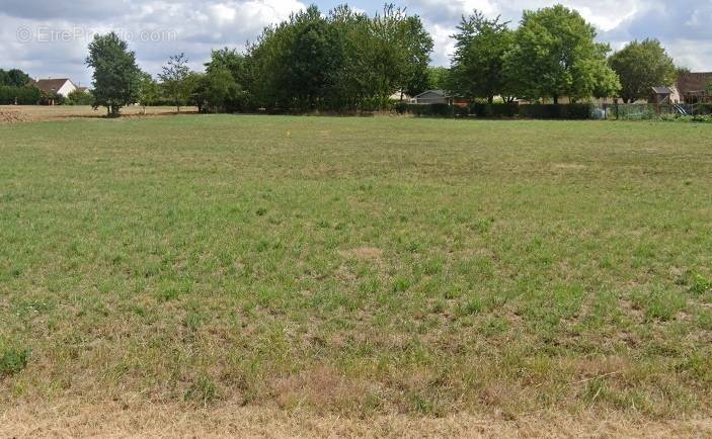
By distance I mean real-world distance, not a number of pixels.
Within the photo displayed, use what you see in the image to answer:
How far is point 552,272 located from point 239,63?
234 ft

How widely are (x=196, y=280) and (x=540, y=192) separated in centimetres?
783

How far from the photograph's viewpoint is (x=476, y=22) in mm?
61469

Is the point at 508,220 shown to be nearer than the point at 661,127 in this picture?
Yes

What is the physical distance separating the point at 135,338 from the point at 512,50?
56876 mm

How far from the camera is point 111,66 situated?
193ft

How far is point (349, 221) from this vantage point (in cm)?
895

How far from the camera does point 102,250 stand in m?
7.02

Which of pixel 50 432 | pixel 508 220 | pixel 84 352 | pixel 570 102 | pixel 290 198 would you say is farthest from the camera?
pixel 570 102

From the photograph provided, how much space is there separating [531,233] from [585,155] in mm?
11947

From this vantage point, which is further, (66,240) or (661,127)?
(661,127)

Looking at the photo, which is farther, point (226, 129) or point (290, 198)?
point (226, 129)

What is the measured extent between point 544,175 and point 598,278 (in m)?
8.54

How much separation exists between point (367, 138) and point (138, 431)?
24.9m

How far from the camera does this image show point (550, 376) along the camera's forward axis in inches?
154

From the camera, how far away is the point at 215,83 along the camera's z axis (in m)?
67.1

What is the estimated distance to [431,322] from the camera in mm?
4934

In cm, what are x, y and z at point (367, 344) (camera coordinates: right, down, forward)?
(9, 98, 449)

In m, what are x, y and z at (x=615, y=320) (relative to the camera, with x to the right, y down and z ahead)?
(2.21, 0.86, 4.91)

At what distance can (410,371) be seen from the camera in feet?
13.2

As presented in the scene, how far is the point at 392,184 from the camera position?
12.6m

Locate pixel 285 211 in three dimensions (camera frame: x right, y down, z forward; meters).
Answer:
(-1.19, -0.13, 9.62)

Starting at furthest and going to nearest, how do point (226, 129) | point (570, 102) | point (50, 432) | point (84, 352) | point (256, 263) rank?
point (570, 102) > point (226, 129) > point (256, 263) > point (84, 352) > point (50, 432)
